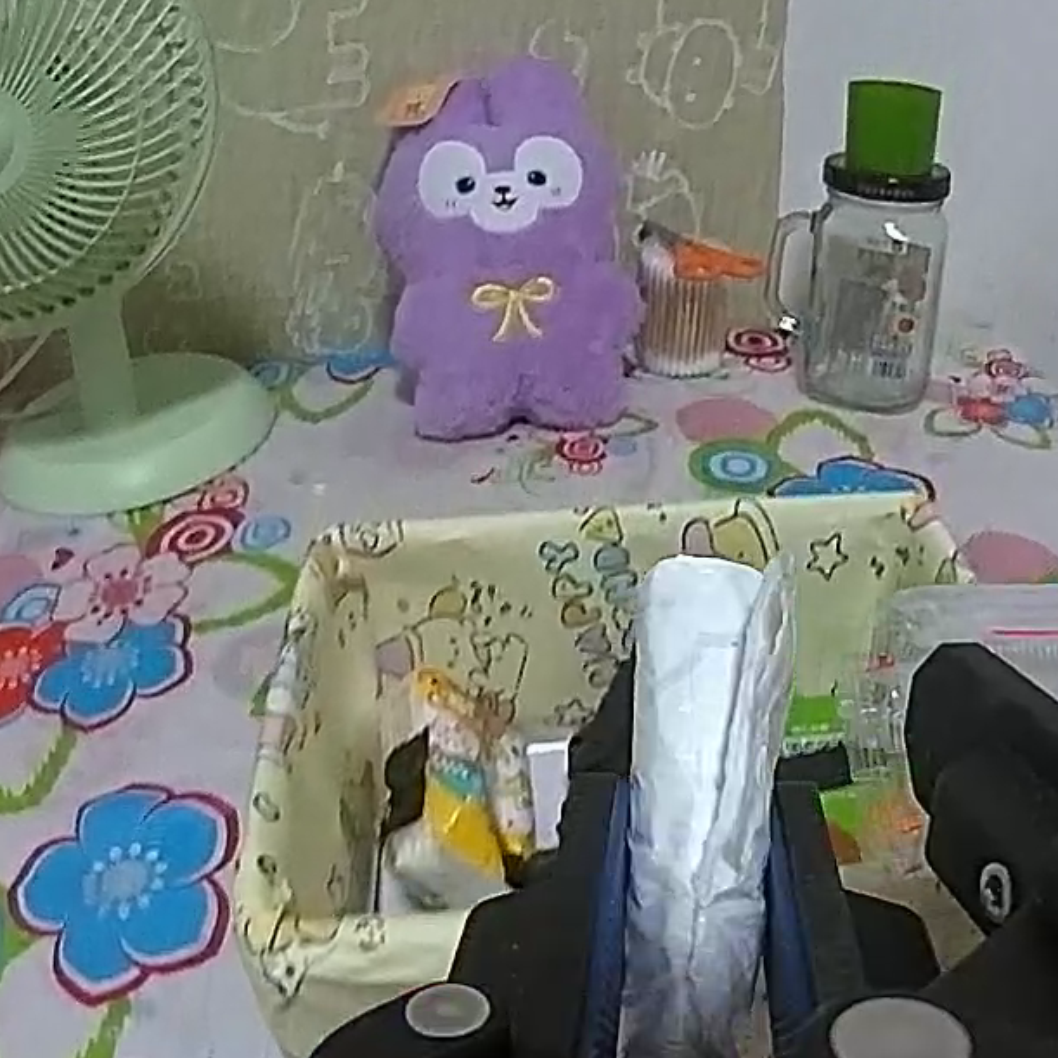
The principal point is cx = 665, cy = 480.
Estimate where the green lid is relative to the camera in 3D, returning x, y, z in inches with axes x right, y down, z forward. (4.3, -8.6, 20.7)
Provide the 3D position vector of the purple plush toy in the camera's frame, axes x right, y down, z forward, in inches. (-3.9, -6.7, 21.4)
